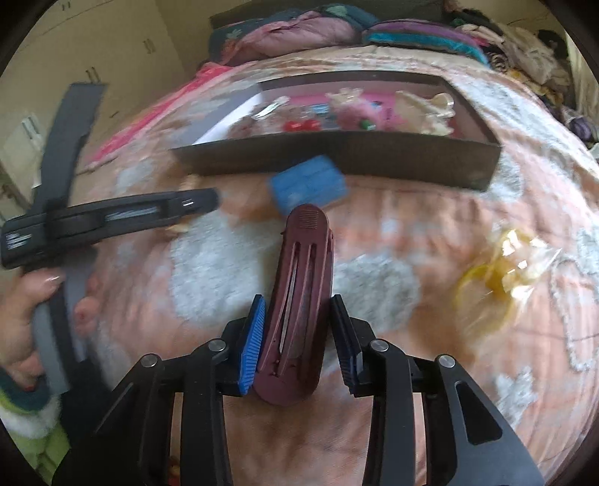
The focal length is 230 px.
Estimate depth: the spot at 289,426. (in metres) 0.08 metres
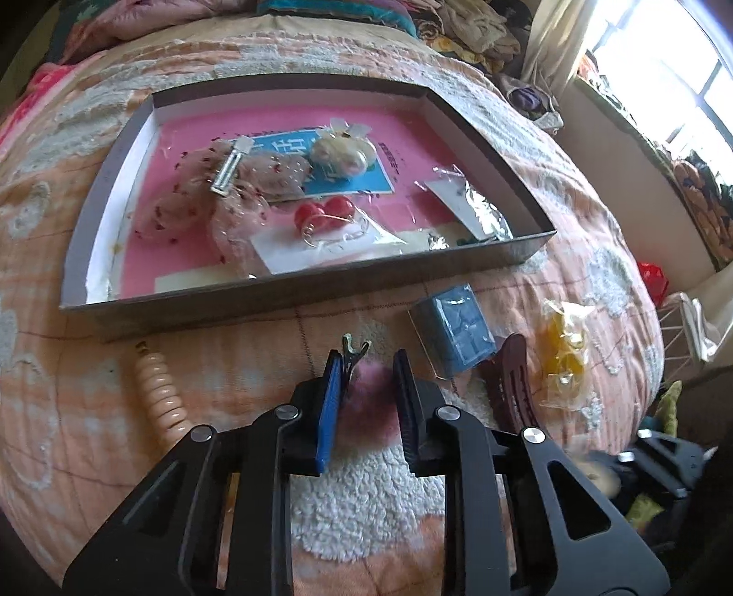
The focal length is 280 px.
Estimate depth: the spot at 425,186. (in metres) 0.20 metres
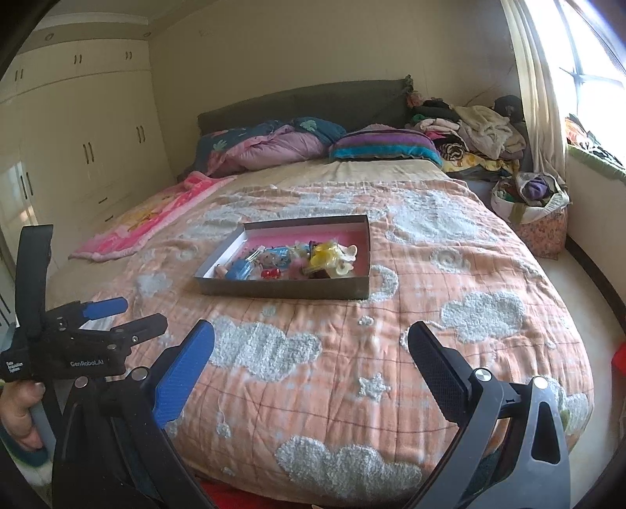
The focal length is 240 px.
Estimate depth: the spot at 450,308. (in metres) 0.29 metres
